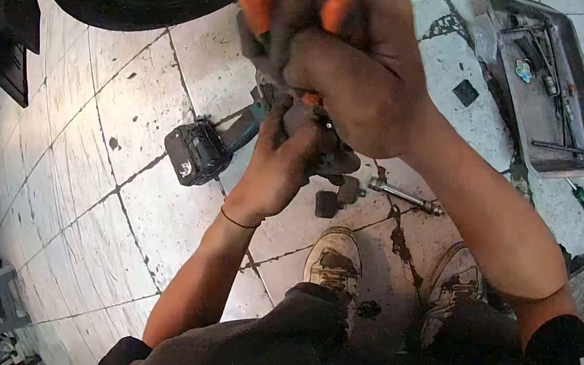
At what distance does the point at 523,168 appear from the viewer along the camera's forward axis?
428 millimetres

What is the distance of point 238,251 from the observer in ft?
0.93

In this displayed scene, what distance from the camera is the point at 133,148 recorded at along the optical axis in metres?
0.61

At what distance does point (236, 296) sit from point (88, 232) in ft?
1.71

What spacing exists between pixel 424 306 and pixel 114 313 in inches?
34.40

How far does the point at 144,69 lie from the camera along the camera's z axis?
595mm

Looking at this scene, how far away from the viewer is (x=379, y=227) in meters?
0.51

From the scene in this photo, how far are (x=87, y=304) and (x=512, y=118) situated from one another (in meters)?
1.32

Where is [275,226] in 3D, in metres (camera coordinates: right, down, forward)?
(-0.032, 0.087, 0.547)

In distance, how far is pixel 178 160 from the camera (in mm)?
501

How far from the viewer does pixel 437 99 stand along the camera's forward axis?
0.46 metres

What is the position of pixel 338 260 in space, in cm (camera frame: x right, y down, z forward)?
(8.1, 13.5, 47.0)

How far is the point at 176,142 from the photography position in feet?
1.64

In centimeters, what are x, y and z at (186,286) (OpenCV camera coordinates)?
(-11.3, 10.8, 26.9)

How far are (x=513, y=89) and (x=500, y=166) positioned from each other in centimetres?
15.9

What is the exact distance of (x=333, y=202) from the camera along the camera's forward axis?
1.703 feet
